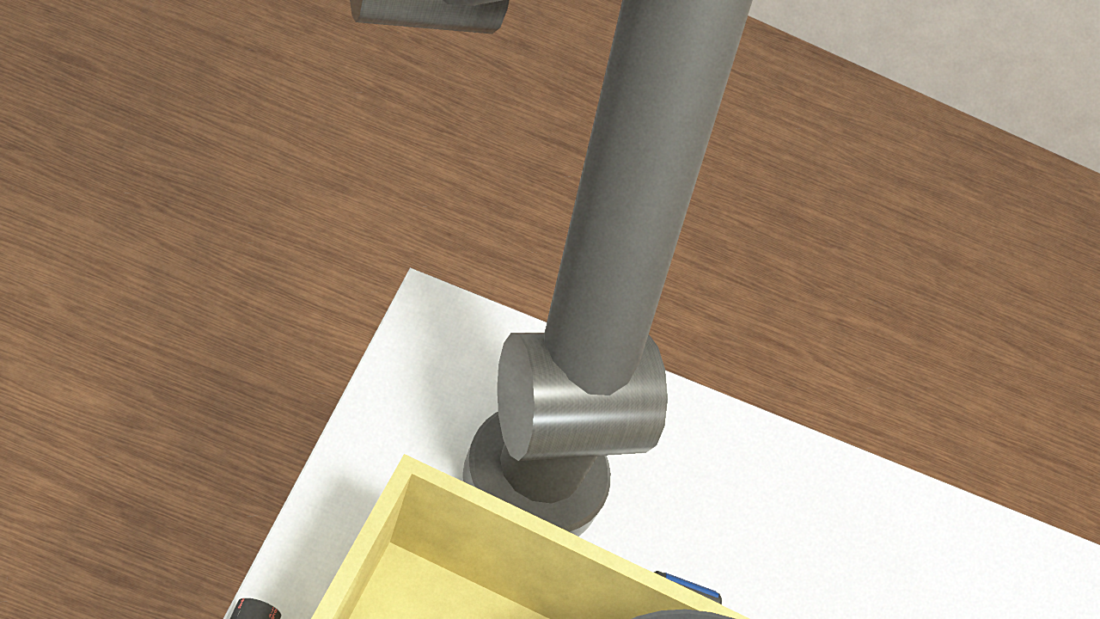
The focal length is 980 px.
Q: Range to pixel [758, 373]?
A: 217.5 cm
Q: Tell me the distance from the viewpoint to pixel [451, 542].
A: 74.6 cm
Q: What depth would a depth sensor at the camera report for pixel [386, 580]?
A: 76.3 cm
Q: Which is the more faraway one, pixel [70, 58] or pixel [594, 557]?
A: Pixel [70, 58]
